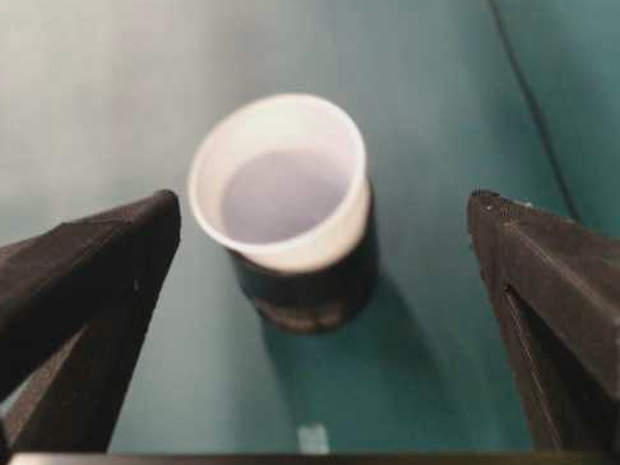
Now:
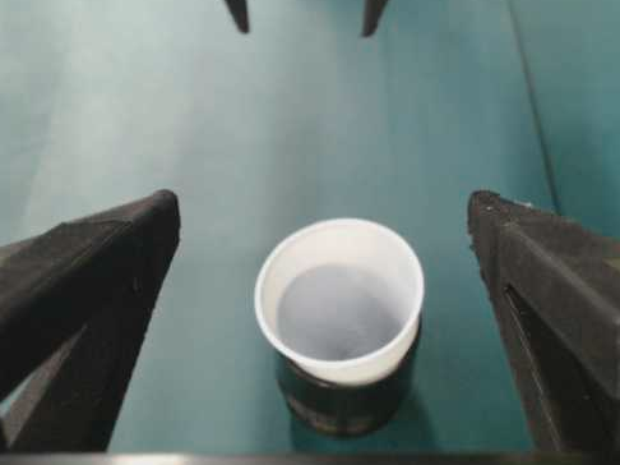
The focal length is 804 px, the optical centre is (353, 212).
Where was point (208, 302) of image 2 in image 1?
hidden
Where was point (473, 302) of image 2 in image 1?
[439, 172]
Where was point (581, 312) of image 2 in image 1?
on the gripper
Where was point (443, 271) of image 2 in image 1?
[403, 146]
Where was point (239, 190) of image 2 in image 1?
[178, 101]
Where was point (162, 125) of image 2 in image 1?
[90, 49]
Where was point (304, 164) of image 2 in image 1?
[243, 62]
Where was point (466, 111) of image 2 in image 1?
out of view
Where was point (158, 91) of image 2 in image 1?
[81, 15]
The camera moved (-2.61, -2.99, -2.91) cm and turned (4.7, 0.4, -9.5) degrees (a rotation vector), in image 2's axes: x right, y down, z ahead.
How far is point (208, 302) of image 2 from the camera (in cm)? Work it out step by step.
Match in image 1: hidden, so can't triangulate
Depth ≈ 46.1 cm
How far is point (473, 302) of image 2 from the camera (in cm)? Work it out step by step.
Match in image 1: (439, 172)
Lens distortion: small
Corrected for the turn = (439, 172) rotated by (-4.7, -0.4, 9.5) degrees = (433, 252)
Disparity in y = 252 - 302 = -50 px
Pixels from centre = 252 - 212 = 40 px
Depth = (focal length · move down - pixels from centre · move ahead) / disparity = (804 · (-2.99) - 40 · (-2.91)) / (-50) = (-2403.96 - (-116.4)) / (-50) = -2287.56 / (-50) = 45.8 cm
